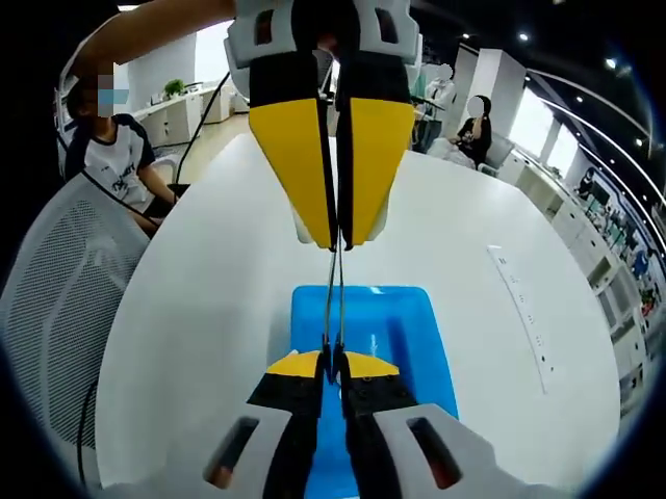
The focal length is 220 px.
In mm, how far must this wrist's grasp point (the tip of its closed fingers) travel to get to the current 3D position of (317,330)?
82

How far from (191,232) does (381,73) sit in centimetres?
31.1

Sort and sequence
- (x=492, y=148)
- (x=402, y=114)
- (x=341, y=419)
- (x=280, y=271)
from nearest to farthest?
1. (x=402, y=114)
2. (x=341, y=419)
3. (x=280, y=271)
4. (x=492, y=148)

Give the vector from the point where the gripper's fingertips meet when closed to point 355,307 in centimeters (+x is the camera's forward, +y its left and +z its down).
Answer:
(7.3, -1.4, -1.2)

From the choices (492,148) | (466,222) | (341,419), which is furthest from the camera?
(492,148)

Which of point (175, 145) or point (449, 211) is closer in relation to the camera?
point (449, 211)

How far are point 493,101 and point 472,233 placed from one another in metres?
3.88

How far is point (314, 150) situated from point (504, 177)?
317.9 cm

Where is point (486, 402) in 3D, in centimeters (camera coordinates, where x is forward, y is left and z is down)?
(15.9, -16.9, 16.7)

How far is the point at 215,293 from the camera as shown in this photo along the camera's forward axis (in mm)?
213

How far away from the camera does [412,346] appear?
19.0cm

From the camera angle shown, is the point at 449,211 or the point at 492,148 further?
the point at 492,148

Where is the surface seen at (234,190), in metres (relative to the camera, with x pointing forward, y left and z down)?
(0.350, 0.179, -0.111)

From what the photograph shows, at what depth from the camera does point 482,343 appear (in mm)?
212

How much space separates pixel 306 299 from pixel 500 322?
0.884 feet

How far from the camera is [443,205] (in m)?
0.42

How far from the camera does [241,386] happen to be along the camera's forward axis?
15.5 cm

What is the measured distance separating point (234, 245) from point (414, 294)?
22.1 cm

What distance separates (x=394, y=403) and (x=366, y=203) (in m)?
0.07

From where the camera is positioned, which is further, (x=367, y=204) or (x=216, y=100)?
(x=216, y=100)

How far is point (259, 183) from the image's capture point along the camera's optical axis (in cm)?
37.6

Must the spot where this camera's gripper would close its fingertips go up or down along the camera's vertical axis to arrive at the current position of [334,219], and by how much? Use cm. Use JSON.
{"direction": "up", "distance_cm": 7.2}

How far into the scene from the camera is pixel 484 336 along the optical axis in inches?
8.66

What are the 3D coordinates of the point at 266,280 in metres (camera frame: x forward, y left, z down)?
(0.238, 0.077, 0.030)

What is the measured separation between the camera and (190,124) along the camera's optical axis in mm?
2219

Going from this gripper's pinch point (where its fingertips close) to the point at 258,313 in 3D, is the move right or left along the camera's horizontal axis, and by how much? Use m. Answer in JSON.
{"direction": "left", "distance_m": 0.082}

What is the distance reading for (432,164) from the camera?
59.7 centimetres
